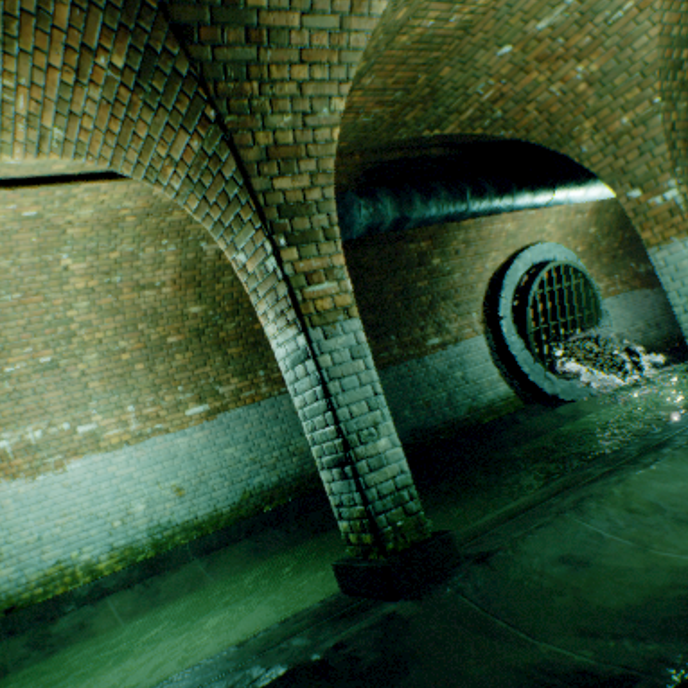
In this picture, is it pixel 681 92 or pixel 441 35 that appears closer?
pixel 441 35

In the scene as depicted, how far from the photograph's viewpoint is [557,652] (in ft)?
9.63

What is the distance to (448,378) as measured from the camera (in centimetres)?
1136

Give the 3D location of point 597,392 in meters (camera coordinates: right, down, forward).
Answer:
(5.34, 1.15, 13.23)

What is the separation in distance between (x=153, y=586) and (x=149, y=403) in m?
2.56

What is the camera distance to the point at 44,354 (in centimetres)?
714

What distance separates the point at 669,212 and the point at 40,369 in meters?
7.60

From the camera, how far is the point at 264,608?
5.86 meters

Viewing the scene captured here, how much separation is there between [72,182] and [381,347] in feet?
20.5

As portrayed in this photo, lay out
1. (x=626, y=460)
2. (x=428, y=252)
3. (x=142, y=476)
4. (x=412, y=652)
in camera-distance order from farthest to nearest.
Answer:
1. (x=428, y=252)
2. (x=142, y=476)
3. (x=626, y=460)
4. (x=412, y=652)

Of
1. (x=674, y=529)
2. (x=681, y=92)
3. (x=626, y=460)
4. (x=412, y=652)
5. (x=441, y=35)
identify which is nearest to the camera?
(x=412, y=652)

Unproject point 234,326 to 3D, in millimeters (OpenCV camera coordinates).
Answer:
(-1738, -249, 8910)

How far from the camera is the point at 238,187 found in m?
3.84

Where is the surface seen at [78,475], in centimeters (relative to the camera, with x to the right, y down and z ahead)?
(-358, 177, 718)

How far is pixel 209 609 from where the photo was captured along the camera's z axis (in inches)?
245

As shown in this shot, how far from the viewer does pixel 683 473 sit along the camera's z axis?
4900 millimetres

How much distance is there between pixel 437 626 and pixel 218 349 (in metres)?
6.26

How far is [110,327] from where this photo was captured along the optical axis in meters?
7.65

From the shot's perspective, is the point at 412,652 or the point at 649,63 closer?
the point at 412,652

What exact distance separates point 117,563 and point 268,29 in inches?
254

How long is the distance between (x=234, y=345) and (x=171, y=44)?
19.1 feet

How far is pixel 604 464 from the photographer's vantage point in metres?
5.61

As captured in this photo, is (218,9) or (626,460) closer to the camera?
(218,9)
